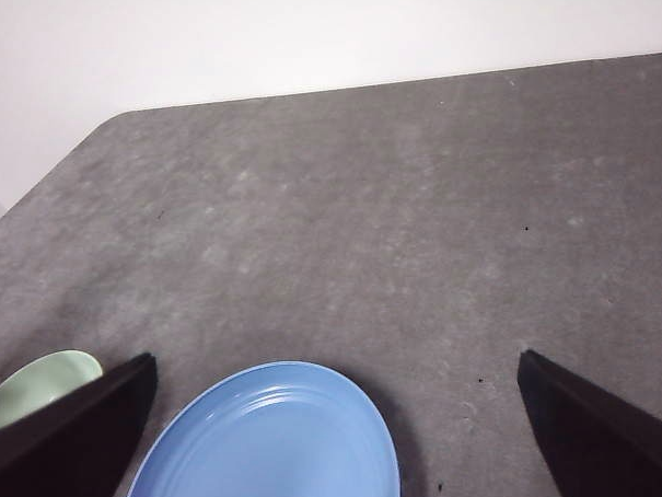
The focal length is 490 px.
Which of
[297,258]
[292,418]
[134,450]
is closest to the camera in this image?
[134,450]

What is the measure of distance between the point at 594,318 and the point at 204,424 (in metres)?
0.311

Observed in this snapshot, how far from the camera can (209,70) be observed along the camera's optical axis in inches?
32.05

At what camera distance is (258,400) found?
39.9 centimetres

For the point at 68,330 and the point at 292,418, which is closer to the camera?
the point at 292,418

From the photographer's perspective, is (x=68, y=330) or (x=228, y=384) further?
(x=68, y=330)

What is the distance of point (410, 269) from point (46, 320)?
1.383 feet

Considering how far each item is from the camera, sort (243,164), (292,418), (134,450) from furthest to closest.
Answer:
(243,164) → (292,418) → (134,450)

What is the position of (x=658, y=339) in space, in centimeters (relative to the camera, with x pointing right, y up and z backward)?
(22.8, -6.4, -34.2)

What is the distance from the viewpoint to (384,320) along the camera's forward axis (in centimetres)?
42.7

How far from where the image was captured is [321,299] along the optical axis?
46.6 centimetres

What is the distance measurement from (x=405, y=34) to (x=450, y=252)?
0.353 metres

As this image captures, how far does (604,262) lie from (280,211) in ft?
1.117

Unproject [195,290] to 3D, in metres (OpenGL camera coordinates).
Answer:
(-0.145, -0.045, -0.530)

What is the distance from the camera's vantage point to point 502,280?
0.417 metres

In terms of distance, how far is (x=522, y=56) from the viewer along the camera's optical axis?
0.628m

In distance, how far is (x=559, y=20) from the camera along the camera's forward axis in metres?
0.581

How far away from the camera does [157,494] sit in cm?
36.0

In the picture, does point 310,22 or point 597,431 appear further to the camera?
point 310,22

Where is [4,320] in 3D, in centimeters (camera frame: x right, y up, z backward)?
(-39.1, -8.6, -59.8)

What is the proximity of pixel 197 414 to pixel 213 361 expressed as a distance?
0.067 metres

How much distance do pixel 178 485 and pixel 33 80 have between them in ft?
3.000

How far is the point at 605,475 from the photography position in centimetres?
8.8
